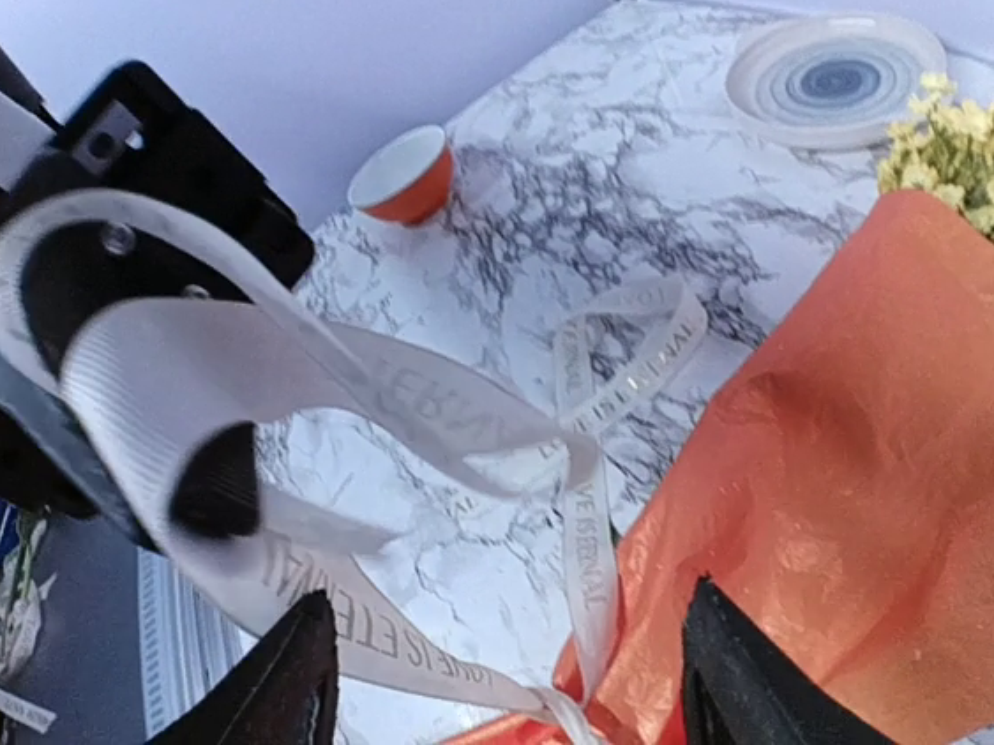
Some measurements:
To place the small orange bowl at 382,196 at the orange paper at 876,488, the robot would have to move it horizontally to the right in the image.
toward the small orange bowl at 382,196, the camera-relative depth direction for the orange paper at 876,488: farther
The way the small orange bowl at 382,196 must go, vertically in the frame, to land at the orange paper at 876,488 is down.
